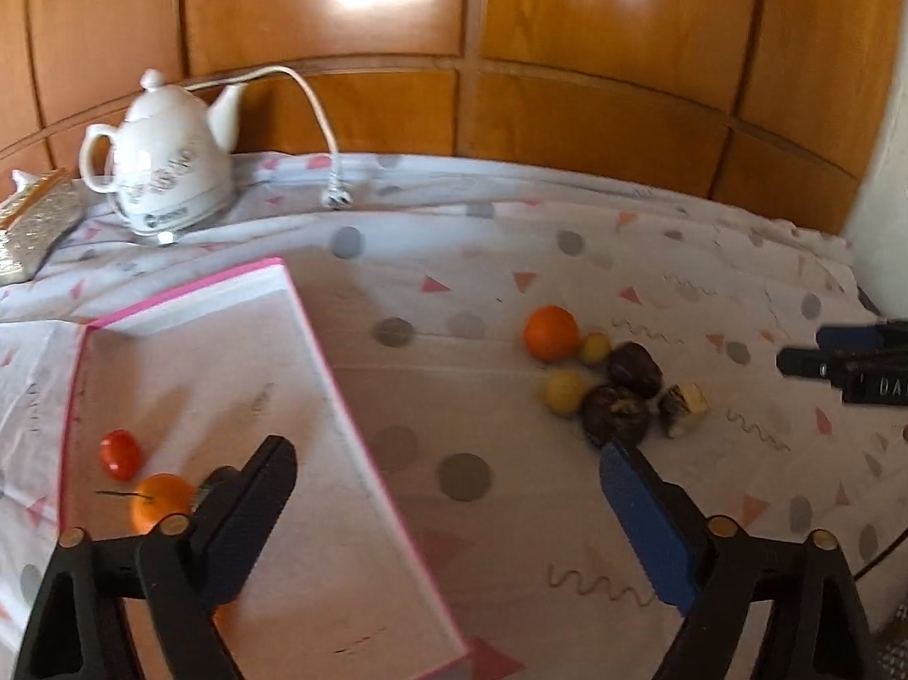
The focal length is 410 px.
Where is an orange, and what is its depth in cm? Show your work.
Location: (551, 333)
Opposite edges: (543, 308), (559, 360)
Size in the image = sqrt((559 - 543)**2 + (360 - 308)**2) = 54 px
Physical size ~ 3.7 cm
Depth = focal length * physical size / size in the image = 410 * 3.7 / 54 = 28.1 cm
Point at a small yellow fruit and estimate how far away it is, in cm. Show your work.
Location: (562, 393)
Opposite edges: (553, 413), (573, 371)
Size in the image = sqrt((573 - 553)**2 + (413 - 371)**2) = 47 px
Physical size ~ 2.9 cm
Depth = focal length * physical size / size in the image = 410 * 2.9 / 47 = 25.3 cm
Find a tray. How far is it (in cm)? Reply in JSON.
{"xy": [341, 617], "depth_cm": 14.7}
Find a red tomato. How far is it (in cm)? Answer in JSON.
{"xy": [119, 453], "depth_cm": 17.1}
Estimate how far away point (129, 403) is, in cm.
22.0
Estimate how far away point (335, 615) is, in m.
0.147
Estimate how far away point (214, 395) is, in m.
0.234
